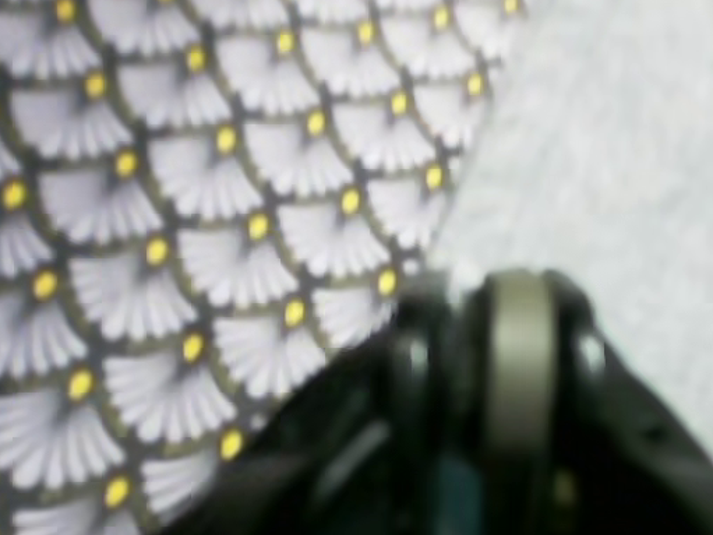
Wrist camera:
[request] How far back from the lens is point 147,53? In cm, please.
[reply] around 24.1 cm
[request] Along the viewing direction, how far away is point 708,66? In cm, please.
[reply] around 27.2 cm
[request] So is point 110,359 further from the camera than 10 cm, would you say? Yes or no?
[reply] yes
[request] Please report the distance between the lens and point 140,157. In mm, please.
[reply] around 226 mm
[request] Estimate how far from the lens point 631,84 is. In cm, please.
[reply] around 26.3 cm
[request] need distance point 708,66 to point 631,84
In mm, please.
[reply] around 35 mm
